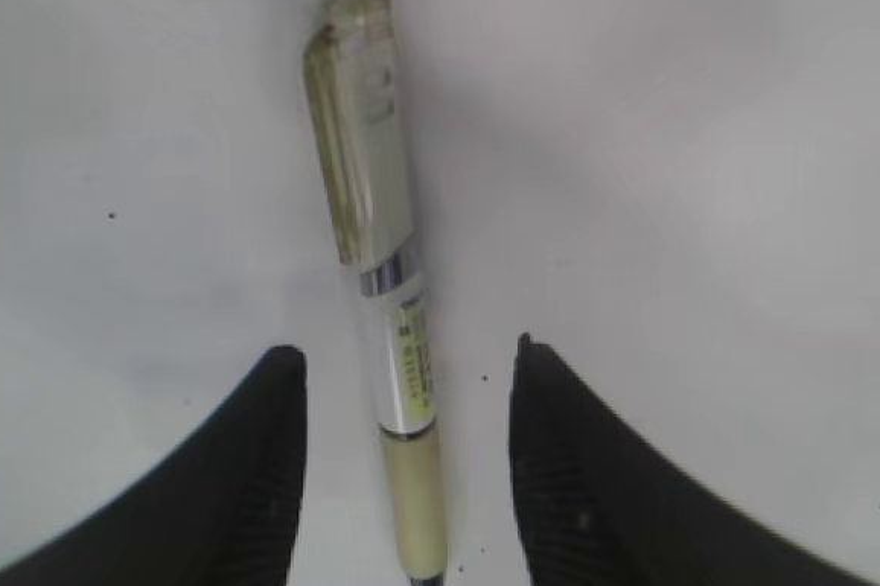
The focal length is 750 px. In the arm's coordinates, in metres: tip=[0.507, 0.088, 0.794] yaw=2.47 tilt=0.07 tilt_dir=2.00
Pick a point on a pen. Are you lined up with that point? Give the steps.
Pen: pixel (352, 58)
Spot straight below the gripper: (400, 324)
Offset right in the image ≈ -0.008 m
Offset up in the image ≈ 0.051 m
Image right, in the arm's axes = (cos(yaw), sin(yaw)) = (cos(2.47), sin(2.47)) = (-0.783, 0.622)
Image up, in the arm's axes = (-sin(yaw), cos(yaw)) = (-0.622, -0.783)
Move = offset right × image right + offset up × image up = -0.008 × (-0.783, 0.622) + 0.051 × (-0.622, -0.783) = (-0.025, -0.045) m
Goal = tip + move = (0.507, 0.088) + (-0.025, -0.045) = (0.482, 0.043) m
Length of the move = √((-0.025)² + (-0.045)²) = 0.051 m
Lined up (within 0.02 m)? 0.051 ≥ 0.02, so no
